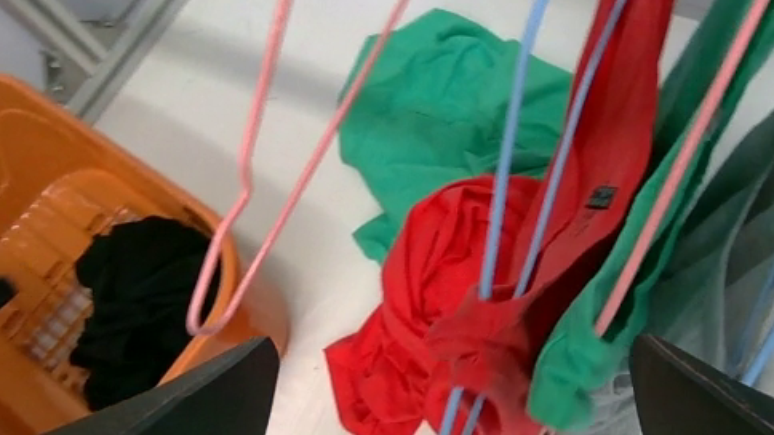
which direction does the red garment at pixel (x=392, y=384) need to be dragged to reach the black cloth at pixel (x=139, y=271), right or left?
left

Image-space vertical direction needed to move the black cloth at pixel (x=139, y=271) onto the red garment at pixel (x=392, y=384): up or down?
down

